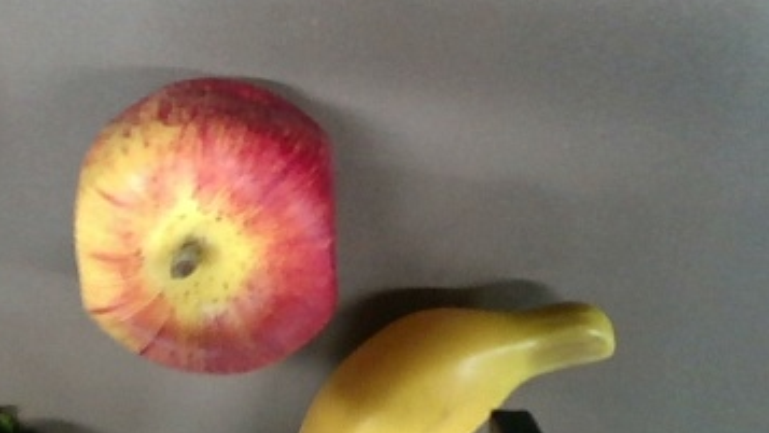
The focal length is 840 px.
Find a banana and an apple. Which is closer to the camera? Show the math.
Banana: at (403, 401), depth ~ 22.7 cm
Apple: at (207, 184), depth ~ 18.5 cm
Depths: 18.5 < 22.7
Answer: apple
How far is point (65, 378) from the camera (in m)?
0.267
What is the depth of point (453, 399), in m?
0.228
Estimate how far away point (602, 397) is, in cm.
26.2
